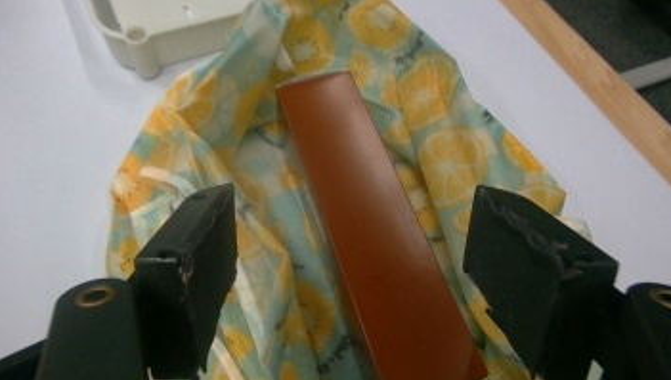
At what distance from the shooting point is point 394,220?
22.0 centimetres

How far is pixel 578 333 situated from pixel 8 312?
267 millimetres

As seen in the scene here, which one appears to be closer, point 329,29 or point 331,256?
point 331,256

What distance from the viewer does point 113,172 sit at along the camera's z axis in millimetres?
264

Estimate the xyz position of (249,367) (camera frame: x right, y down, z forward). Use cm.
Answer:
(-4.4, 9.1, 20.8)

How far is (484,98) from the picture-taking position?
35.4 cm

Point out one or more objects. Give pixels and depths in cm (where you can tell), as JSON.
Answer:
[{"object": "cloth bag", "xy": [308, 331]}, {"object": "long brown box", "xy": [373, 245], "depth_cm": 21.2}]

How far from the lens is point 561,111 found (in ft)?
1.184

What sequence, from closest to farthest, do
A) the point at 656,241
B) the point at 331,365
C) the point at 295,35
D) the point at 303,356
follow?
the point at 303,356, the point at 331,365, the point at 295,35, the point at 656,241

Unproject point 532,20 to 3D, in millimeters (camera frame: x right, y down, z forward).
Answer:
(204, -177, 445)

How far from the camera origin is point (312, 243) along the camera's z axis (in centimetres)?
26.2

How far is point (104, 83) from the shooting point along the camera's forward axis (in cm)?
29.5

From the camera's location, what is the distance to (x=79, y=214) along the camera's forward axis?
0.812ft

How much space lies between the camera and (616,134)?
1.179ft

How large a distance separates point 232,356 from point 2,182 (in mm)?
186

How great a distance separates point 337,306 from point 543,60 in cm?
30.0

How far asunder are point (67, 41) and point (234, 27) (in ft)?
0.563
